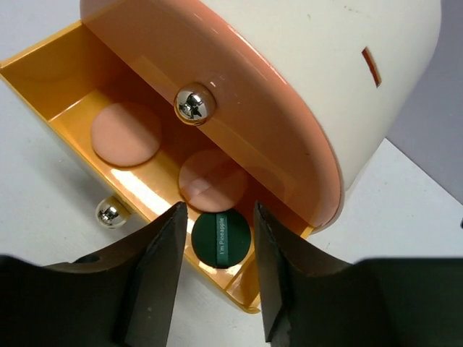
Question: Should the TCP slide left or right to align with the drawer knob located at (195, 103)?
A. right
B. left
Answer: B

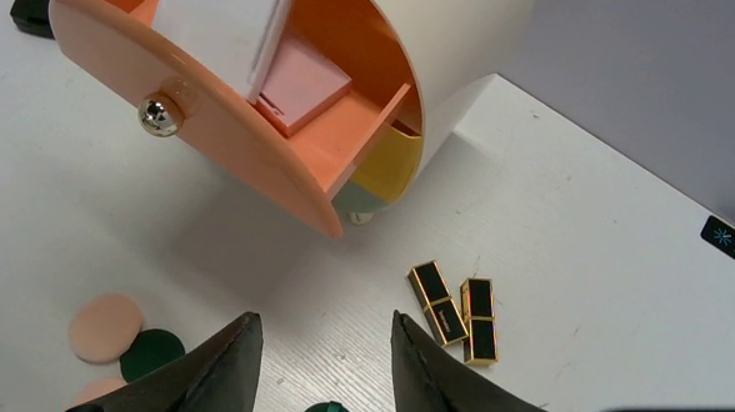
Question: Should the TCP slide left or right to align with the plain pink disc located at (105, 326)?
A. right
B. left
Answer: B

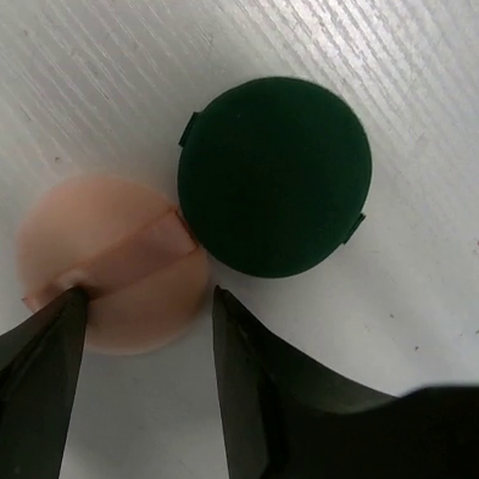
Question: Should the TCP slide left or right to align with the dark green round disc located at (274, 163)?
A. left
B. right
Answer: B

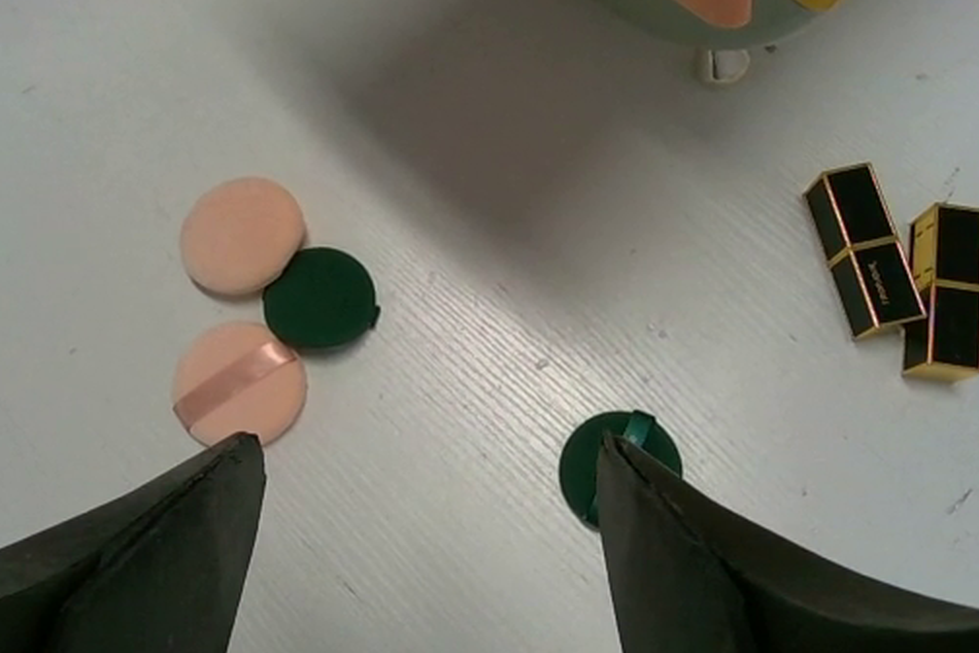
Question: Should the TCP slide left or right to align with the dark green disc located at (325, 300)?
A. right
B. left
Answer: B

